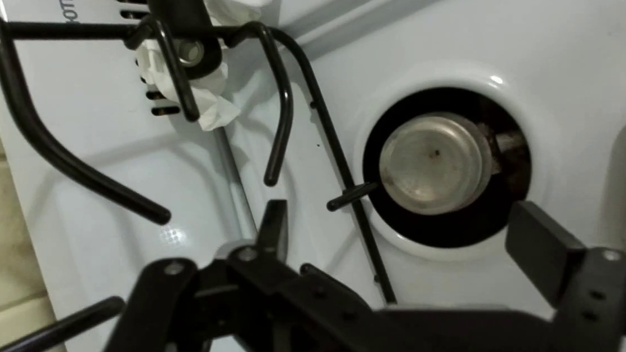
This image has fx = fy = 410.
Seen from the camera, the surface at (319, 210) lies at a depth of 29 cm.
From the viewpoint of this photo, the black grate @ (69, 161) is 13 cm away.
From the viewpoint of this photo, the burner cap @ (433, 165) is 24 cm away.
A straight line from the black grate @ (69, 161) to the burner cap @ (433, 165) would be 19 cm long.
